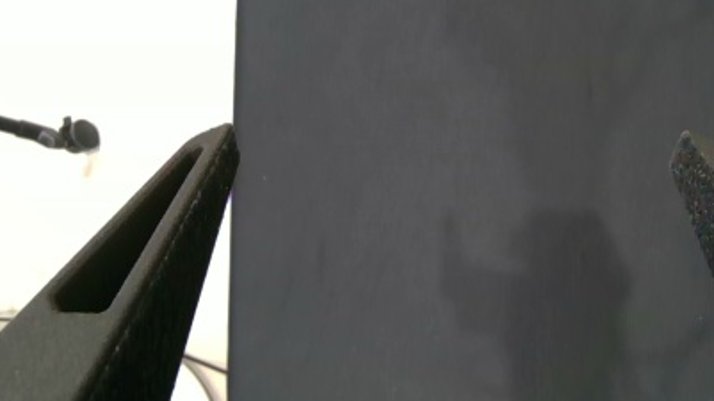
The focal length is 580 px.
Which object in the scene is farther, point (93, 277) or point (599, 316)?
point (599, 316)

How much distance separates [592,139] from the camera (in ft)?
1.307

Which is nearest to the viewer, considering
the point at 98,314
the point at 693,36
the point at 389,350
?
the point at 98,314

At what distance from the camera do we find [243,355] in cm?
49.1

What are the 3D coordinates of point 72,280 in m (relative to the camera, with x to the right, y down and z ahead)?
(-0.040, 0.011, 0.085)

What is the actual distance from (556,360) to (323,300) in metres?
0.182

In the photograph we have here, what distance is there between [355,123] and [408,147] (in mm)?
48

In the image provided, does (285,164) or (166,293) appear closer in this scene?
(166,293)

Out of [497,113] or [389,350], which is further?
[389,350]

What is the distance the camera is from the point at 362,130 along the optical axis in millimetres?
456

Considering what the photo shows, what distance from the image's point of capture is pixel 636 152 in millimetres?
388

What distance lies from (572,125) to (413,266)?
15.7 centimetres

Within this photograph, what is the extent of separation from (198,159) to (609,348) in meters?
0.370

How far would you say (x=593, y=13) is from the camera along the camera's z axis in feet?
1.298

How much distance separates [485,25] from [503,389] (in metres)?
0.269

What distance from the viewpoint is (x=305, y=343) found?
18.62 inches

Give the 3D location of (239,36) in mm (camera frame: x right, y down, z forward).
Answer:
(-99, -140, 493)

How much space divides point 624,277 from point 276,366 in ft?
0.907

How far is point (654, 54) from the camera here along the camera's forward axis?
38.3cm

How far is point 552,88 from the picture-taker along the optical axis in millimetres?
407

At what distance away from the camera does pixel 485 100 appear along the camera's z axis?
42.4cm

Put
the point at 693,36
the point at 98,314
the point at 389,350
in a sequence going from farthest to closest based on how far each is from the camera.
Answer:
the point at 389,350
the point at 693,36
the point at 98,314

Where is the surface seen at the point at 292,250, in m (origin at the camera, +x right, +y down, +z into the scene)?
(-0.050, 0.039, 0.476)
